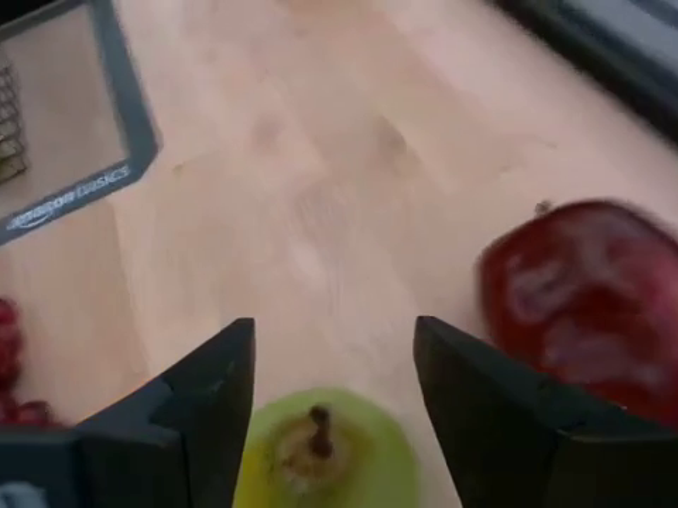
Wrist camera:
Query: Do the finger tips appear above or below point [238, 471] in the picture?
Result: above
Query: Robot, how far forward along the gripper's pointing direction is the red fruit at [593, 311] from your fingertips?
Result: approx. 3.0 cm
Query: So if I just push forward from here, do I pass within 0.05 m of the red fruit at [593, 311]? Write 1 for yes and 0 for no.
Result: 0
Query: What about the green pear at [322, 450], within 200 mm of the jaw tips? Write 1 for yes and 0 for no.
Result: 1
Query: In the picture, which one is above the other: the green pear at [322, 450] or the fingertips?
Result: the fingertips
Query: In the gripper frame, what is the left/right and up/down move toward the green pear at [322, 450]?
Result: right 0.3 cm and down 8.9 cm
